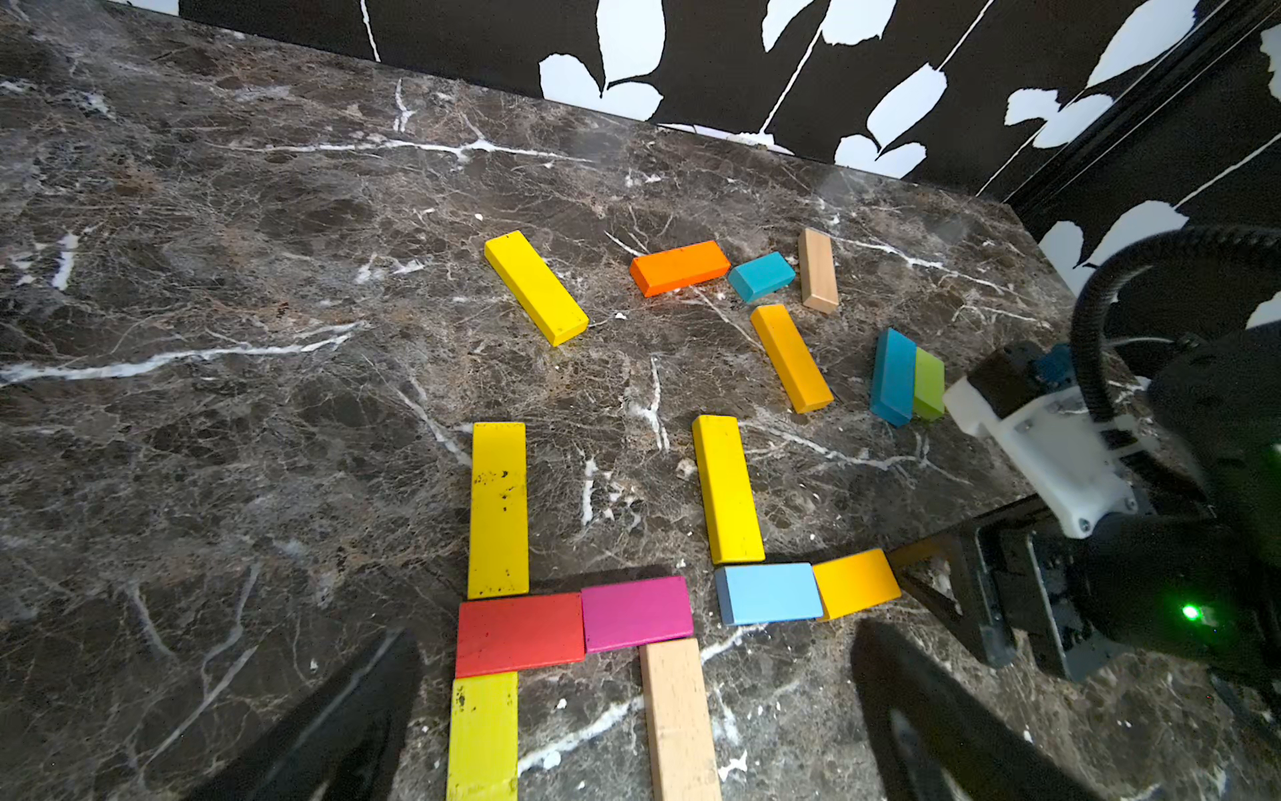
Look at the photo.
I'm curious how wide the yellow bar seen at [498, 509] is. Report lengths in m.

0.030 meters

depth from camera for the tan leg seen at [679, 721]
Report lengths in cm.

21.8 centimeters

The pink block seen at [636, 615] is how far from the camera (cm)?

23.5 centimeters

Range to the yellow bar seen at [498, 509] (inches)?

9.5 inches

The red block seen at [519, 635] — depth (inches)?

8.5 inches

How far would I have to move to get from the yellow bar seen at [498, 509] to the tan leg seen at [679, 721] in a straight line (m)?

0.134 meters

